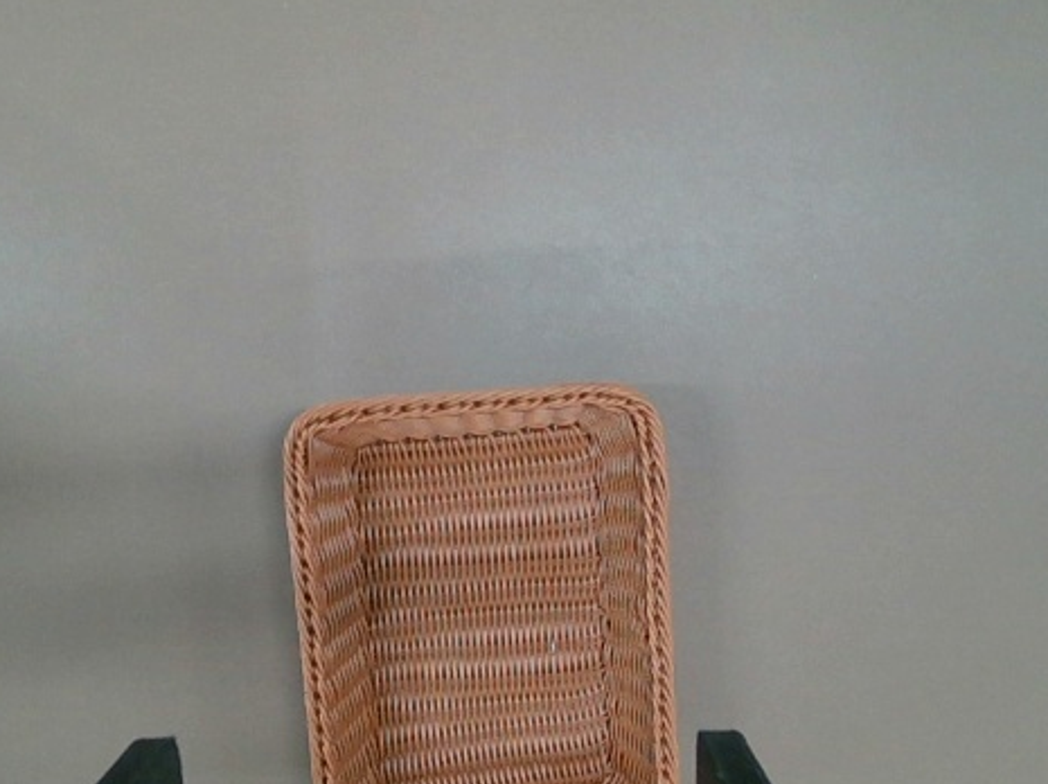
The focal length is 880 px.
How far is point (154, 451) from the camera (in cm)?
62.3
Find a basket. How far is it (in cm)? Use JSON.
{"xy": [481, 535], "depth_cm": 62.3}
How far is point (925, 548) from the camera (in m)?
0.632
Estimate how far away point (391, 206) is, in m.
0.605
